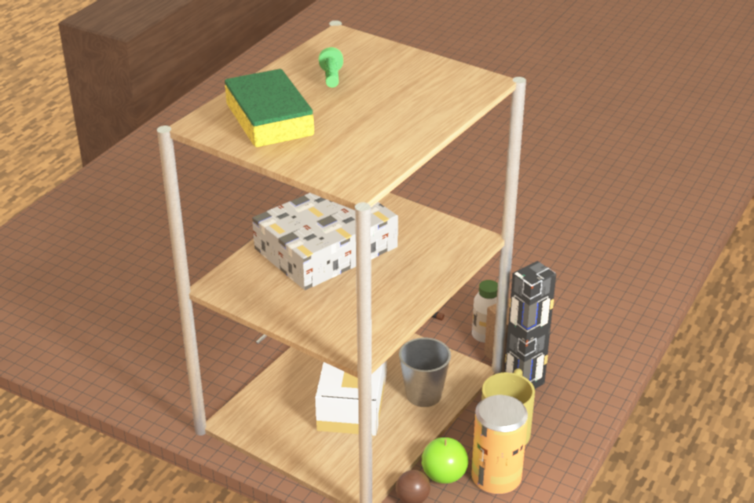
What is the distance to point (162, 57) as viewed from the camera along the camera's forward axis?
8.812 ft

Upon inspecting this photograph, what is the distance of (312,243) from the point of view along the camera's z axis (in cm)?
154.0

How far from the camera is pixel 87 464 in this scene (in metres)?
2.69

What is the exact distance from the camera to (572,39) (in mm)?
2653

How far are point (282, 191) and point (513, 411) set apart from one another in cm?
77.9

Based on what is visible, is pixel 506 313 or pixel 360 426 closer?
pixel 360 426

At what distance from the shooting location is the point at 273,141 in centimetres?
137.4

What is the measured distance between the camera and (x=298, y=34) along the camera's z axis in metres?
2.68

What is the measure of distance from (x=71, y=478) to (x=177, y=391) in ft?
3.35

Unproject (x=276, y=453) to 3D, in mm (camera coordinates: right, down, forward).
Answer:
(-136, 272, 1645)

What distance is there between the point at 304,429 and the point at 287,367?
132 mm

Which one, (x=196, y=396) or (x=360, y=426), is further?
(x=196, y=396)

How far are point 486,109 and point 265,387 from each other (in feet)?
1.82

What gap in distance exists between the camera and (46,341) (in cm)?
184.5

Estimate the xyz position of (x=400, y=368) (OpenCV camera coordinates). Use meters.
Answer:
(0.034, 0.171, 1.780)

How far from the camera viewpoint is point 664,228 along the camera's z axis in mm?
2080

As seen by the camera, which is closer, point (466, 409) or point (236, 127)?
point (236, 127)
